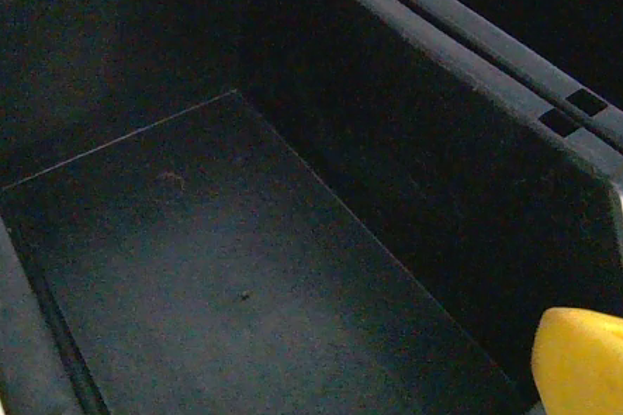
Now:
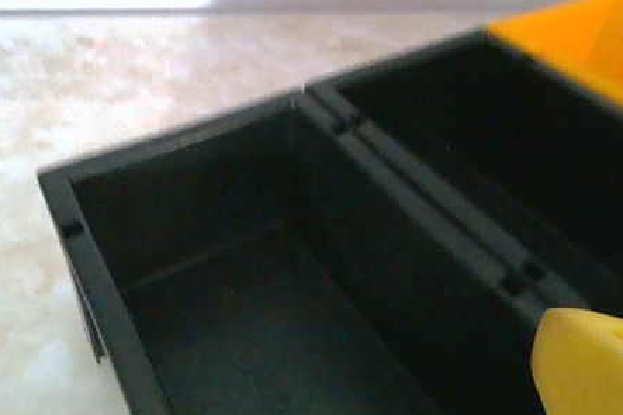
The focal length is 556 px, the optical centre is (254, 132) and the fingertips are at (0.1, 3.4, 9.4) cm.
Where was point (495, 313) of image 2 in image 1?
[531, 163]
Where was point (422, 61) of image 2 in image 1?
out of view
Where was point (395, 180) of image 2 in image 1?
[388, 0]
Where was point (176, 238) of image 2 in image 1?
[91, 107]
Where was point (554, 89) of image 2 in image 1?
out of view
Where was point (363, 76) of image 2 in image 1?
out of view
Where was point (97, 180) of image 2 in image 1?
out of view
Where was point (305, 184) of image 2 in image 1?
[261, 33]
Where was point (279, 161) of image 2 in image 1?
[225, 2]
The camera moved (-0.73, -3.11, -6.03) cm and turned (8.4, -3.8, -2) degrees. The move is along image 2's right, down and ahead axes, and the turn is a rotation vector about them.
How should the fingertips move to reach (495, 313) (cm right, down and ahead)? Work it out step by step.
In image 1: (531, 163)
Lens distortion: small
Without the rotation = (531, 163) rotated by (-8.4, 3.8, 2) degrees = (582, 260)
Shift in x = 582 - 495 = 87 px
Pixels from centre = 582 - 254 = 328 px
Depth = (focal length * move right - pixels from centre * move ahead) / shift = (556 * (-0.73) - 328 * (-6.03)) / 87 = (-405.88 - (-1977.84)) / 87 = 1571.96 / 87 = 18.1 cm
Right of the camera = (x - centre x) * depth / focal length = (495 - 254) * 18.1 / 556 = 7.8 cm
Down from the camera = (y - centre y) * depth / focal length = (313 - 132) * 18.1 / 556 = 5.9 cm
From the fingertips = (right, down, depth) - fingertips = (7.8, 5.9, 18.1) - (0.1, 3.4, 9.4) = (7.7, 2.5, 8.7) cm
Would the fingertips close on that exact spot? no
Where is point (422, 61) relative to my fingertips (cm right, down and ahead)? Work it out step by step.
In image 1: out of view, so can't triangulate
Depth by eye ~ 27.7 cm
Right of the camera = (x - centre x) * depth / focal length = (422 - 254) * 27.7 / 556 = 8.4 cm
Down from the camera = (y - centre y) * depth / focal length = (61 - 132) * 27.7 / 556 = -3.5 cm
From the fingertips = (right, down, depth) - fingertips = (8.4, -3.5, 27.7) - (0.1, 3.4, 9.4) = (8.3, -6.9, 18.3) cm
Would the fingertips close on that exact spot? no
